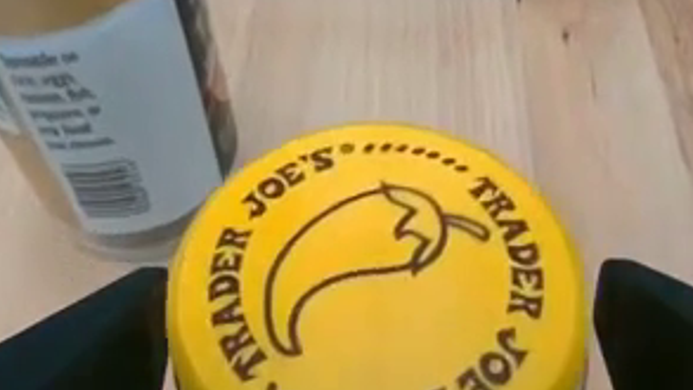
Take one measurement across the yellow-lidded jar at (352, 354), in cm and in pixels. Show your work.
Real span ≈ 4.4 cm
Edge pixels: (171, 354), (585, 354)
Span in pixels = 585 - 171 = 414 px
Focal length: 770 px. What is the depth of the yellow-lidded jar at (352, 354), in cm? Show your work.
Depth = focal length * real span / span in pixels = 770 * 4.4 / 414 = 8.2 cm
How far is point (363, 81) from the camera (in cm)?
24.9
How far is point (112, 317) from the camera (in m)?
0.084
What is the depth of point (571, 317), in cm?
8.2
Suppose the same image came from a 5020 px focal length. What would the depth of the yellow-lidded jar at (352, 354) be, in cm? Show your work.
Depth = focal length * real span / span in pixels = 5020 * 4.4 / 414 = 53.4 cm
